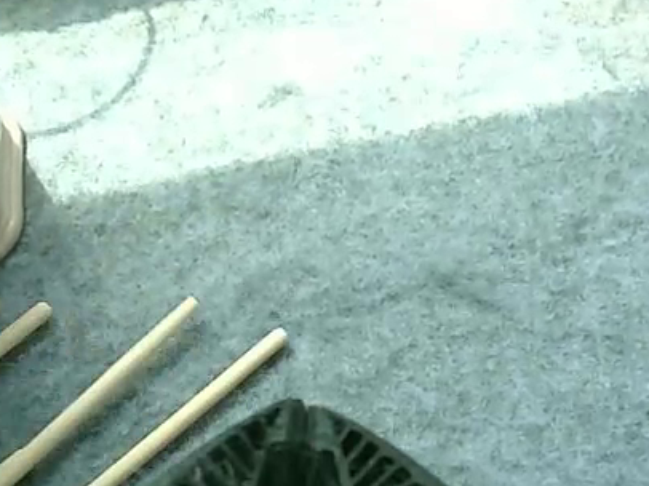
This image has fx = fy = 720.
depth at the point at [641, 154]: 0.25m
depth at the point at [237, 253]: 0.24m
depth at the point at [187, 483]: 0.10m
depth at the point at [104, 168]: 0.27m
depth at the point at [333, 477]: 0.11m
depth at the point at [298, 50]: 0.29m
